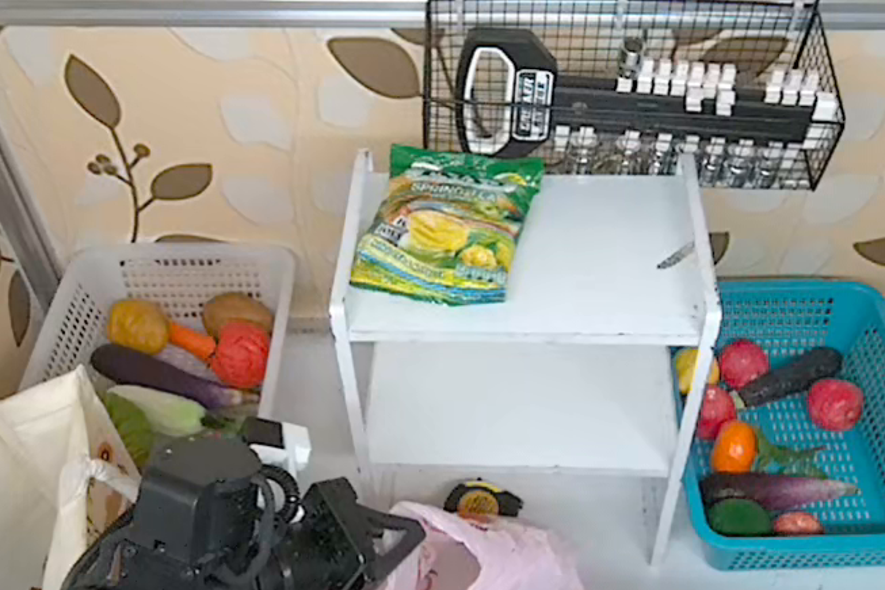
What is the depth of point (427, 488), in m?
1.07
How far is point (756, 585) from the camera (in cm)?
99.4
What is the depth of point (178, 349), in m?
1.21
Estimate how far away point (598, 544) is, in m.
1.00
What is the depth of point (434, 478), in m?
1.05
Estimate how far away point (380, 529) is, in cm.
70.2
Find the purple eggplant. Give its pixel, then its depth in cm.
(121, 365), 113.6 cm
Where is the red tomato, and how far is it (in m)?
(241, 351), 1.091 m
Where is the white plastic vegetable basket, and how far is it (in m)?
(71, 331), 1.115 m
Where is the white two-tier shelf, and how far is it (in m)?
(565, 379), 0.962 m
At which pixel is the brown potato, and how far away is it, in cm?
(132, 327), 113.9 cm
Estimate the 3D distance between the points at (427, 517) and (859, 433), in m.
0.60
